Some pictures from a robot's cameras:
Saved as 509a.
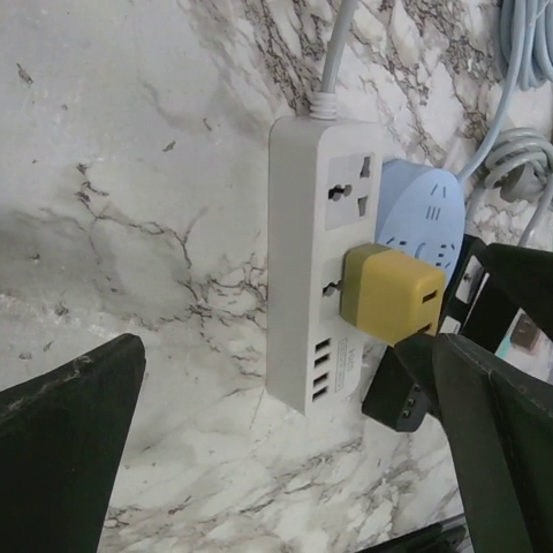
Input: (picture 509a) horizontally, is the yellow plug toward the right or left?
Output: Right.
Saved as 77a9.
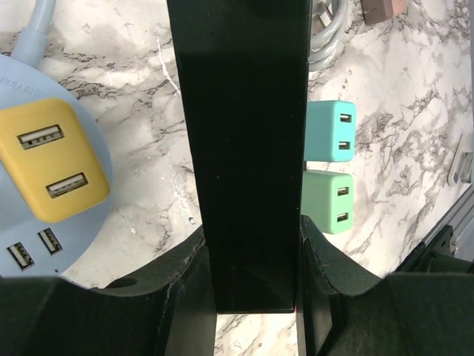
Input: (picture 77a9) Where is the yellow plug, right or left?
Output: Left.
